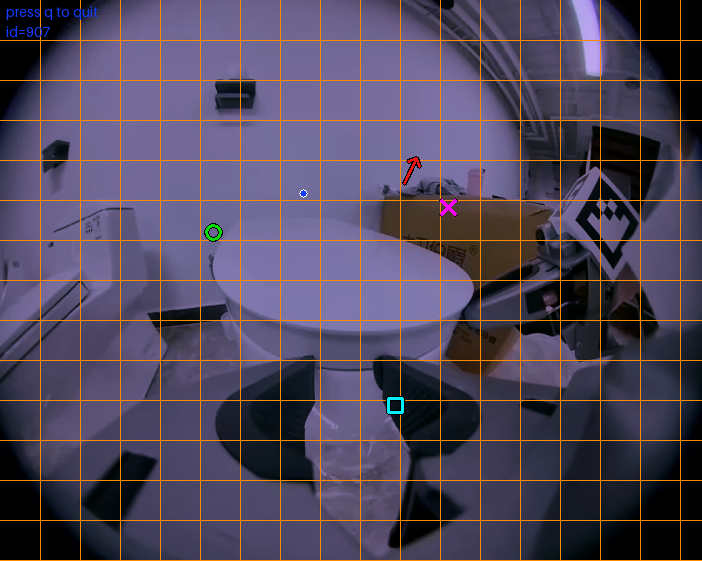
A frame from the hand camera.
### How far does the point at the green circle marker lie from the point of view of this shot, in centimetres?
61 centimeters

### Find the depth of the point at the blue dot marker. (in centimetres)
73 centimeters

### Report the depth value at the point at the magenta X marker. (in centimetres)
56 centimeters

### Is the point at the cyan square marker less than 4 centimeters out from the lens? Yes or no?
no

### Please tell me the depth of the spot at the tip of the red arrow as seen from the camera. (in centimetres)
91 centimeters

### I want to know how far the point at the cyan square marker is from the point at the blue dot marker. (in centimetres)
85 centimeters

